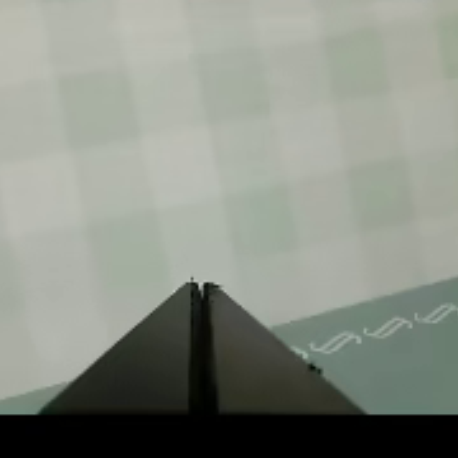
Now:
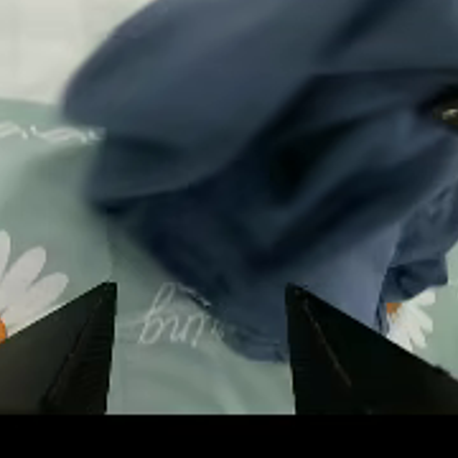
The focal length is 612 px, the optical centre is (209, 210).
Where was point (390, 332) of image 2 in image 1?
out of view
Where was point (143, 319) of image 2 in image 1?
out of view
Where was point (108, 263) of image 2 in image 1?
out of view
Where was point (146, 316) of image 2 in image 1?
out of view
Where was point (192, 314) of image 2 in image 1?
out of view
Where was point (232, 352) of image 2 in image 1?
out of view
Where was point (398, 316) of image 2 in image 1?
out of view
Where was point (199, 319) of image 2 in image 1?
out of view
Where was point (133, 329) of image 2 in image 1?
out of view
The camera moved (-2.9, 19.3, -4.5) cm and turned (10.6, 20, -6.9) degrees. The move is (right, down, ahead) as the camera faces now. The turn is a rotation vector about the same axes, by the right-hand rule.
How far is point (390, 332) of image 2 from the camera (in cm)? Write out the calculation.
Same point in image 1: out of view, so can't triangulate
Depth by eye ≈ 47.2 cm
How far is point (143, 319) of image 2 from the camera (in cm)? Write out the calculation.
Same point in image 1: out of view, so can't triangulate
Depth by eye ≈ 35.6 cm
